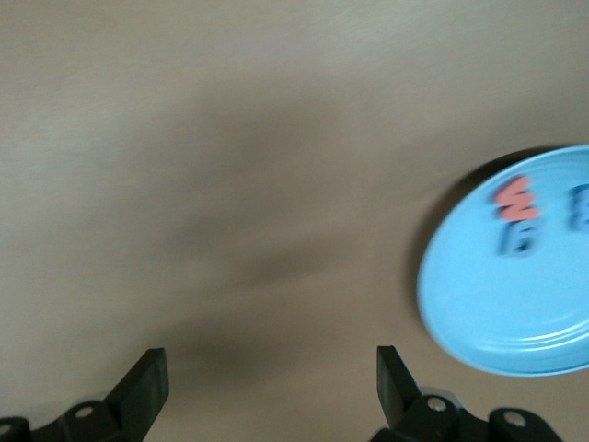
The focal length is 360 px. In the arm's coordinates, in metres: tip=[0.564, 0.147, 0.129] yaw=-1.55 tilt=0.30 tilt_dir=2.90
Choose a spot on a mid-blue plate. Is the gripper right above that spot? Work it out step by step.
Mid-blue plate: at (515, 304)
Going straight down, the gripper lands at: (294, 231)
Offset right in the image ≈ 0.187 m
Offset up in the image ≈ -0.064 m
Image right, in the arm's axes = (cos(yaw), sin(yaw)) = (cos(-1.55), sin(-1.55)) = (0.021, -1.000)
Image up, in the arm's axes = (-sin(yaw), cos(yaw)) = (1.000, 0.021)
Move = offset right * image right + offset up * image up = 0.187 * (0.021, -1.000) + (-0.064) * (1.000, 0.021) = (-0.060, -0.188) m
Goal = tip + move = (0.564, 0.147) + (-0.060, -0.188) = (0.504, -0.041) m
Length of the move = sqrt((-0.060)^2 + (-0.188)^2) = 0.197 m
Lined up (within 0.02 m)? 0.197 >= 0.02, so no
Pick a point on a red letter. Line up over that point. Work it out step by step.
Red letter: at (515, 197)
Going straight down, the gripper lands at: (294, 231)
Offset right in the image ≈ 0.162 m
Offset up in the image ≈ 0.034 m
Image right, in the arm's axes = (cos(yaw), sin(yaw)) = (cos(-1.55), sin(-1.55)) = (0.021, -1.000)
Image up, in the arm's axes = (-sin(yaw), cos(yaw)) = (1.000, 0.021)
Move = offset right * image right + offset up * image up = 0.162 * (0.021, -1.000) + 0.034 * (1.000, 0.021) = (0.037, -0.161) m
Goal = tip + move = (0.564, 0.147) + (0.037, -0.161) = (0.601, -0.014) m
Length of the move = sqrt(0.037^2 + (-0.161)^2) = 0.165 m
Lined up before moving (within 0.02 m)? 0.165 >= 0.02, so no
